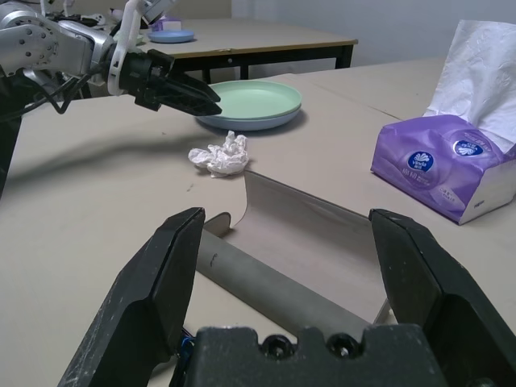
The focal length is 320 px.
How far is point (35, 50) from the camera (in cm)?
32.5
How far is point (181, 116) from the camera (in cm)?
55.1
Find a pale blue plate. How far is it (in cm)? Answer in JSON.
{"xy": [160, 36], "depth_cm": 126.0}
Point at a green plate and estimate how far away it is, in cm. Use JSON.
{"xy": [246, 100], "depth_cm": 59.6}
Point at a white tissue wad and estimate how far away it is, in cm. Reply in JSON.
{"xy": [476, 90], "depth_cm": 31.9}
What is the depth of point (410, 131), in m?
0.344
